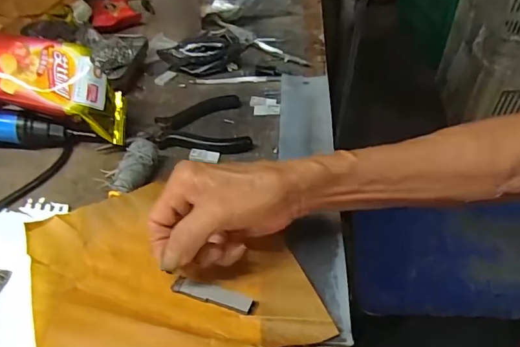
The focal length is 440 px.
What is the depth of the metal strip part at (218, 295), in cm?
32.7
